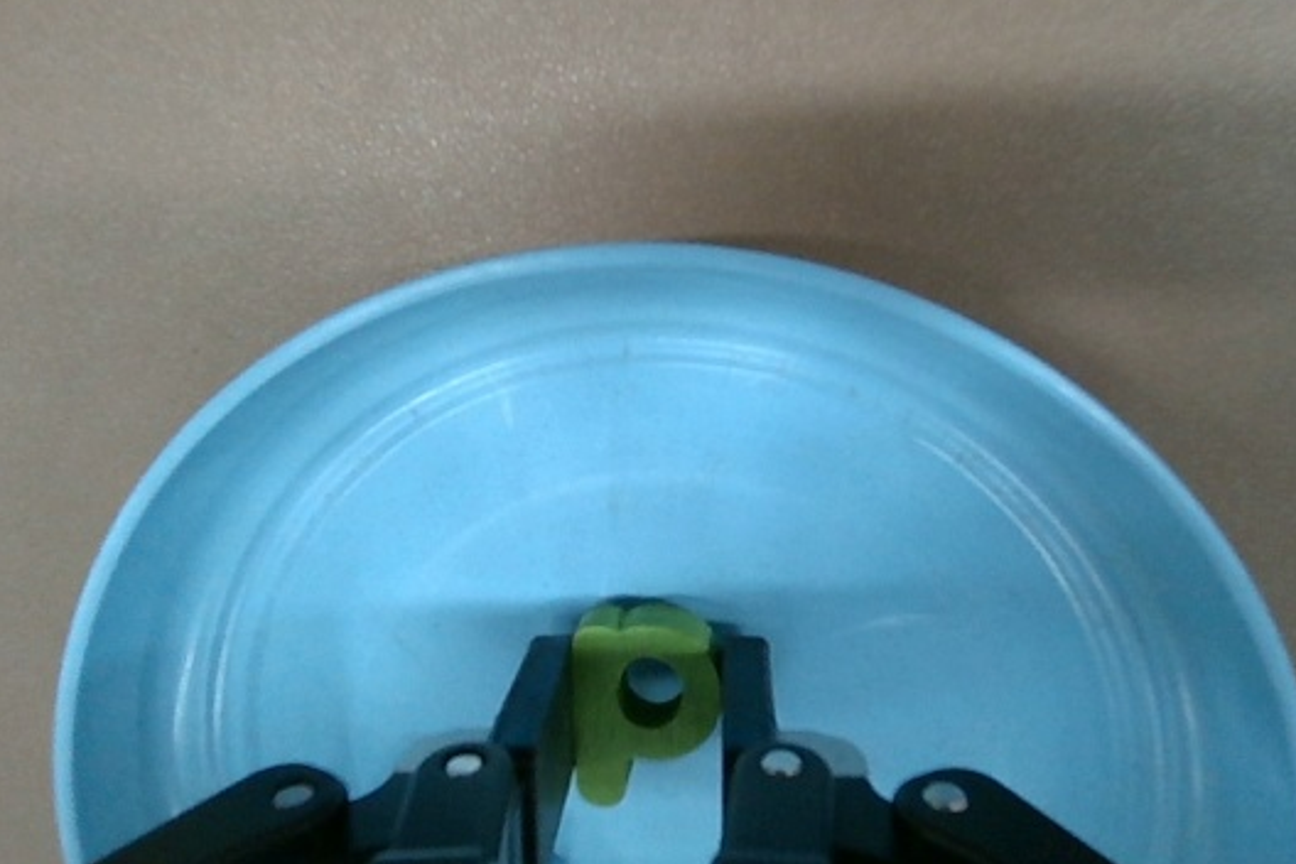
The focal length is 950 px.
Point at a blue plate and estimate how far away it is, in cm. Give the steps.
Location: (776, 445)
Edge pixels: (109, 537), (1267, 615)
Apparent span = √((1267 - 109)² + (615 - 537)²) = 1161 px
Real span ≈ 17.0 cm
Distance from the camera = focal length × real span / apparent span = 950 × 17.0 / 1161 = 13.9 cm
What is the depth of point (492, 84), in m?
0.151
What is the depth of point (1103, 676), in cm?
15.5
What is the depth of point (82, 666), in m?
0.150
